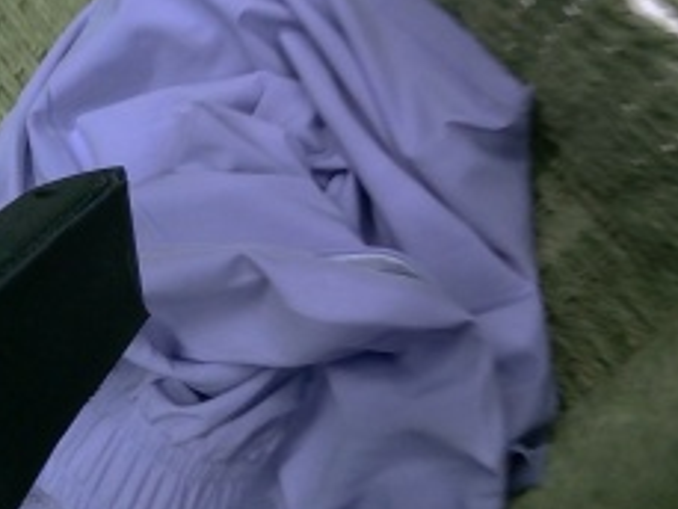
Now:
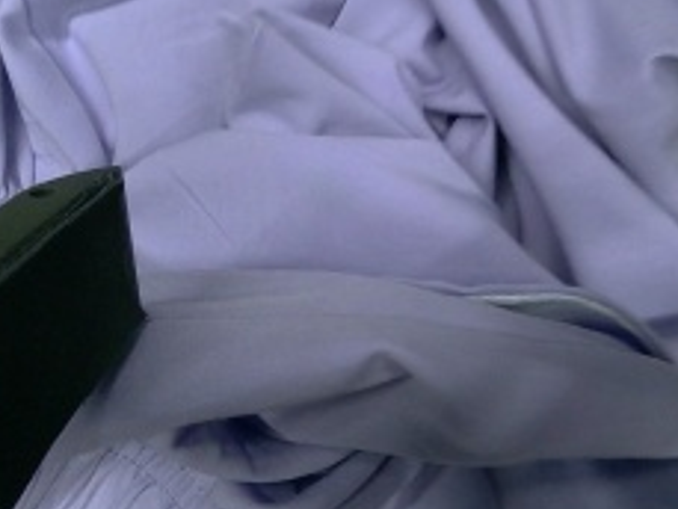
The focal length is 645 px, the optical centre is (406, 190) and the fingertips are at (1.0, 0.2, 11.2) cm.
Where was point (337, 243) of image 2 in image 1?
[237, 236]
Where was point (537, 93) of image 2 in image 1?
[379, 151]
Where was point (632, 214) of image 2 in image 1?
[443, 226]
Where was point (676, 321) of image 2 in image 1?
[487, 306]
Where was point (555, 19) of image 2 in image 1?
[387, 104]
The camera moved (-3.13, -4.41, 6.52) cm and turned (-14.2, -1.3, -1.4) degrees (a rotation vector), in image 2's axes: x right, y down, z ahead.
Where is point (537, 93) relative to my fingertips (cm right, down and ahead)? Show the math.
Match in image 1: (379, 151)
Lens distortion: small
Corrected for the turn = (379, 151) rotated by (14.2, 1.3, 1.4) degrees = (396, -16)
Disparity in x = 396 − 537 = -141 px
Pixels from centre = 396 − 406 = -10 px
Depth = (focal length × move right − pixels from centre × move ahead) / disparity = (645 × (-3.13) − (-10) × 6.52) / (-141) = (-2018.85 − (-65.2)) / (-141) = -1953.65 / (-141) = 13.9 cm
Right of the camera = (x − centre x) × depth / focal length = (537 − 406) × 13.9 / 645 = 2.8 cm
Down from the camera = (y − centre y) × depth / focal length = (93 − 190) × 13.9 / 645 = -2.1 cm
From the fingertips = (right, down, depth) − fingertips = (2.8, -2.1, 13.9) − (1.0, 0.2, 11.2) = (1.8, -2.3, 2.7) cm
Is that point where the fingertips would close? no
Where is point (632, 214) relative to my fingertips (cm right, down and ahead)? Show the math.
Match in image 1: (443, 226)
Lens distortion: small
Corrected for the turn = (443, 226) rotated by (14.2, 1.3, 1.4) degrees = (460, 66)
Disparity in x = 460 − 632 = -172 px
Pixels from centre = 460 − 406 = 54 px
Depth = (focal length × move right − pixels from centre × move ahead) / disparity = (645 × (-3.13) − 54 × 6.52) / (-172) = (-2018.85 − 352.08) / (-172) = -2370.93 / (-172) = 13.8 cm
Right of the camera = (x − centre x) × depth / focal length = (632 − 406) × 13.8 / 645 = 4.8 cm
Down from the camera = (y − centre y) × depth / focal length = (214 − 190) × 13.8 / 645 = 0.5 cm
From the fingertips = (right, down, depth) − fingertips = (4.8, 0.5, 13.8) − (1.0, 0.2, 11.2) = (3.8, 0.3, 2.6) cm
Is that point where the fingertips would close? no
